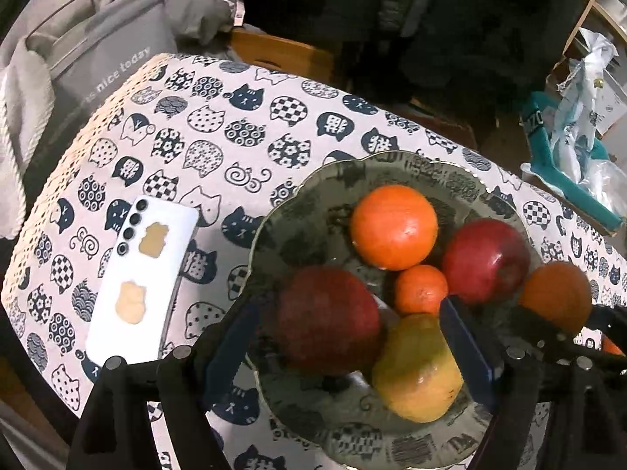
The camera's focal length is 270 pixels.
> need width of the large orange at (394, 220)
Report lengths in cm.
Approximately 6.6 centimeters.
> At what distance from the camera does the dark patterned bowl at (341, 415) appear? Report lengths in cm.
About 16.6 centimeters from the camera.
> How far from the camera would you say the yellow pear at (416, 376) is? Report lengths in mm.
The camera is 132 millimeters from the yellow pear at (416, 376).
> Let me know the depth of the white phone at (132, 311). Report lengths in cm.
Roughly 15.1 centimeters from the viewpoint.
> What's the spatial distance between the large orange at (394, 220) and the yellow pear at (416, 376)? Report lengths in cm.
~10.4 centimeters
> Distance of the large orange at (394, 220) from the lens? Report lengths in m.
I'd estimate 0.185 meters.
